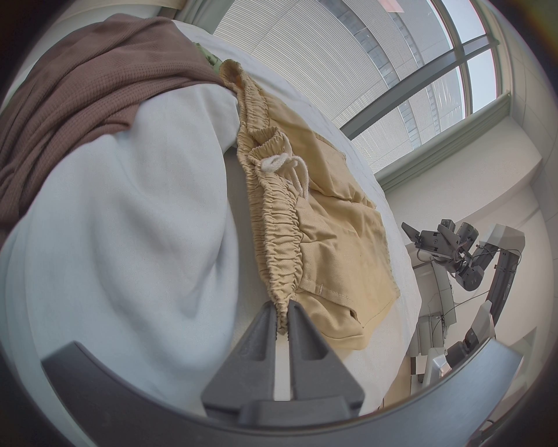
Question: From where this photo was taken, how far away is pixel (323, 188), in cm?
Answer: 20.3 centimetres.

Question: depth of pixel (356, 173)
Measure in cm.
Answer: 54.3 centimetres.

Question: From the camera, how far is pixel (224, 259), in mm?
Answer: 90 millimetres.

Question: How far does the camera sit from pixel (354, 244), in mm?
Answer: 243 millimetres.

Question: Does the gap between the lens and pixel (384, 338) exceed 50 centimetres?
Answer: No.

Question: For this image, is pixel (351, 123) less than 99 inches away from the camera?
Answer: Yes.

